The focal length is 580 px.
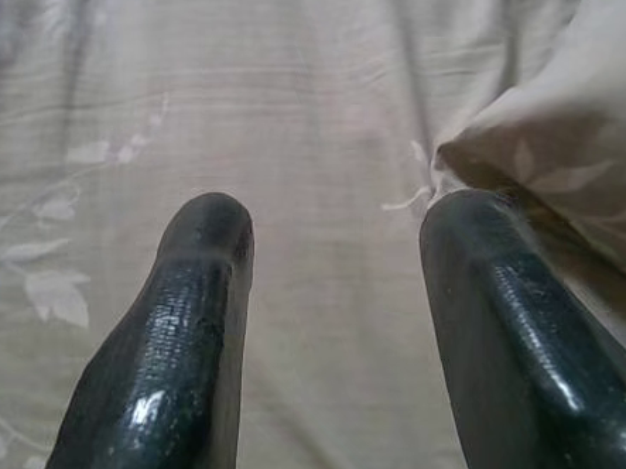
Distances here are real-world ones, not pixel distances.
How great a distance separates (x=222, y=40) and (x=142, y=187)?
0.09 m

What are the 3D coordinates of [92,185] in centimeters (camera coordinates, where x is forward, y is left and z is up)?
(23.9, 9.4, 2.1)

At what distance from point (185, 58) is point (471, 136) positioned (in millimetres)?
139

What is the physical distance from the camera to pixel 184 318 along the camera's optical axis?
0.207 ft

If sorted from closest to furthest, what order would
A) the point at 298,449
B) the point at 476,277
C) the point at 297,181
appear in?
the point at 476,277, the point at 298,449, the point at 297,181

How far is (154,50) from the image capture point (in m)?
0.27

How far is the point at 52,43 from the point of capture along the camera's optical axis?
0.27 meters

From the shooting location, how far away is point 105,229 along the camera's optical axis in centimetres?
23.1

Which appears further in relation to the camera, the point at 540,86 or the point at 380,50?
the point at 380,50

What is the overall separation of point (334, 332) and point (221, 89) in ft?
0.41

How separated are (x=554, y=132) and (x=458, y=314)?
0.17m

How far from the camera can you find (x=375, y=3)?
0.29 m

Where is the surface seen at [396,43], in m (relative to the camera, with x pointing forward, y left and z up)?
(0.283, -0.042, 0.097)

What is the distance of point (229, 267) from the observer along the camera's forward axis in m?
0.07

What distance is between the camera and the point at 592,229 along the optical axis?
238mm

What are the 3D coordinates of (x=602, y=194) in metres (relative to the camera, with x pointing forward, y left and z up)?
(0.226, -0.114, 0.016)

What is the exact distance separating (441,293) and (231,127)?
18.4 cm

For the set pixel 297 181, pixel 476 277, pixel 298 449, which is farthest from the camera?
pixel 297 181

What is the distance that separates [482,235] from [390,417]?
5.57 inches

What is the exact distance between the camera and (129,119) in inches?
10.03

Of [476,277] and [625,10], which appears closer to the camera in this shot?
[476,277]

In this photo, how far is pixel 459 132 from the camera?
0.813 ft

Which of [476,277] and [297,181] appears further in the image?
[297,181]
